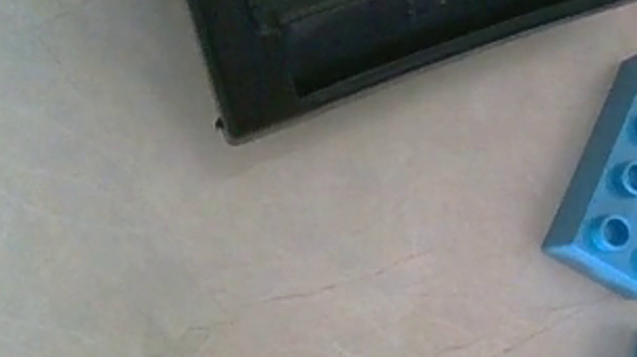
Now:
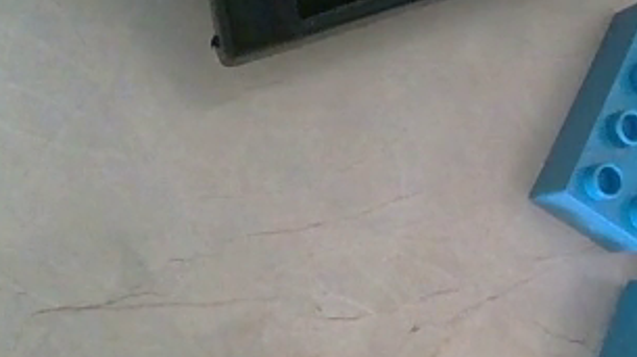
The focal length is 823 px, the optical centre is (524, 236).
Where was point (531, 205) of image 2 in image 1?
[543, 256]
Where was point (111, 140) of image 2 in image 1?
[132, 217]
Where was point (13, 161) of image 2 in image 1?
[41, 242]
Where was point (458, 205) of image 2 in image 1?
[470, 261]
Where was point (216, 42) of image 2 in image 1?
[220, 124]
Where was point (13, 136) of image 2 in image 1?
[40, 219]
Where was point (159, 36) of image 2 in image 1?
[175, 115]
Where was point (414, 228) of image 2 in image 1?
[427, 285]
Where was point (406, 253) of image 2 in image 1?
[419, 310]
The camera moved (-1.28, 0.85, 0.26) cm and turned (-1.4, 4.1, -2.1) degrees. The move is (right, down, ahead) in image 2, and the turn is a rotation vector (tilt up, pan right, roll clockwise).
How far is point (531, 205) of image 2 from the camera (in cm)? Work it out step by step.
In image 1: (543, 256)
Lens distortion: small
Without the rotation = (543, 256) rotated by (1.4, -4.1, 2.1) degrees = (484, 235)
Disparity in x = 484 - 531 = -47 px
Pixels from centre = 484 - 524 = -40 px
Depth = (focal length × move right - pixels from centre × move ahead) / disparity = (823 × (-1.28) - (-40) × 0.26) / (-47) = (-1053.44 - (-10.4)) / (-47) = -1043.04 / (-47) = 22.2 cm
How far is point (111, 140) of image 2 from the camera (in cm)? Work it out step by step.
In image 1: (132, 217)
Lens distortion: small
Without the rotation = (132, 217) rotated by (1.4, -4.1, 2.1) degrees = (58, 180)
Disparity in x = 58 - 111 = -53 px
Pixels from centre = 58 - 524 = -466 px
Depth = (focal length × move right - pixels from centre × move ahead) / disparity = (823 × (-1.28) - (-466) × 0.26) / (-53) = (-1053.44 - (-121.16)) / (-53) = -932.28 / (-53) = 17.6 cm
